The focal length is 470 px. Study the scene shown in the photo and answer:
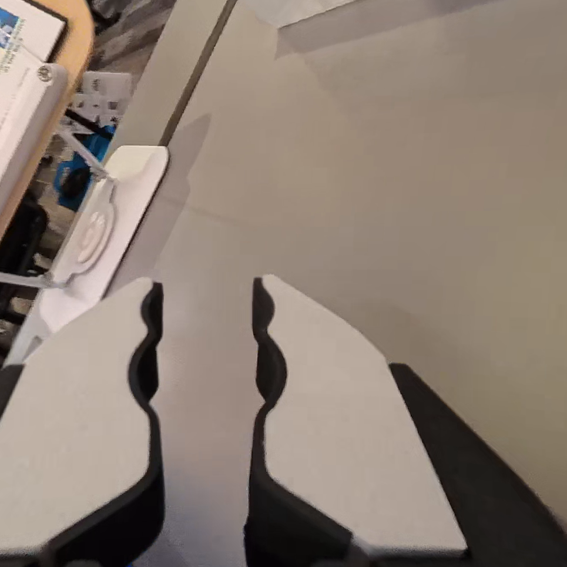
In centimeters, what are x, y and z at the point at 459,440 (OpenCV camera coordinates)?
(2.8, 2.6, 8.1)

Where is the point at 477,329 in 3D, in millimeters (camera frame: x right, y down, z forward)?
(72, 19, 196)

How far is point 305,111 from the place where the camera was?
13.12 inches

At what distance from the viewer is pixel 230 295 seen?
0.31 meters

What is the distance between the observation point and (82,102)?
7.165ft

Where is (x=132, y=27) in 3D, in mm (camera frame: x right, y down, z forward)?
(-1132, -1853, 3466)

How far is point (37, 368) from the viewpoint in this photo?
0.09 metres

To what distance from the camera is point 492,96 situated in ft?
0.78

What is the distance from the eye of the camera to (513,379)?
18.0 cm

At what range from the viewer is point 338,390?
8.8 centimetres

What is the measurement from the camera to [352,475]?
0.07 m

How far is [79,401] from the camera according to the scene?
7.9 cm
